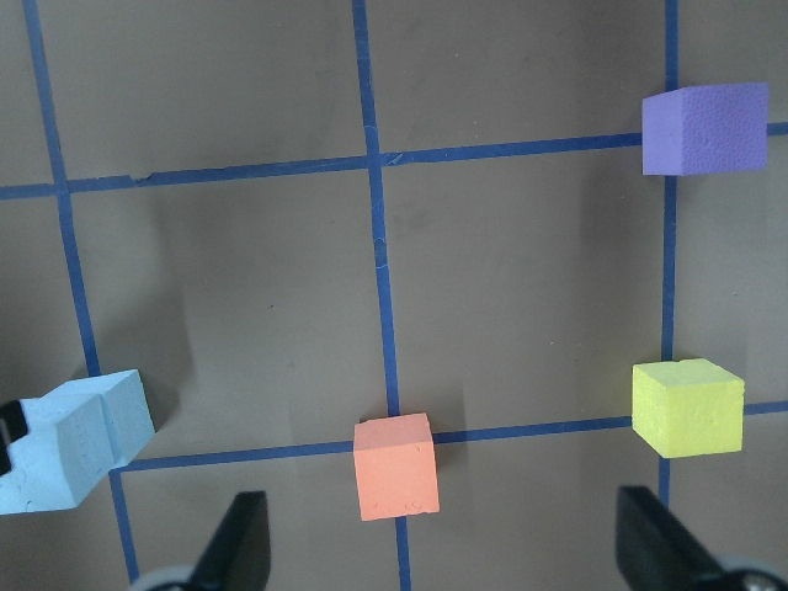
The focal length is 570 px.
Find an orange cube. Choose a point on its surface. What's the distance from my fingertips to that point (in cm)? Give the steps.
Where the fingertips would meet: pixel (439, 505), depth ≈ 16.0 cm
Orange cube: pixel (392, 448), depth ≈ 43.4 cm
Ahead = object depth - fingertip depth = 43.4 - 16.0 = 27.4 cm
Right of the fingertips ≈ -1.8 cm
Down from the fingertips ≈ 6.0 cm
Distance = √(ahead² + right² + down²) = √(27.4² + (-1.8)² + 6.0²) = 28.1 cm
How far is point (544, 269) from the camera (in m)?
0.471
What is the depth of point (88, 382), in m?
0.453
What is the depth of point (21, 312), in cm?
46.5
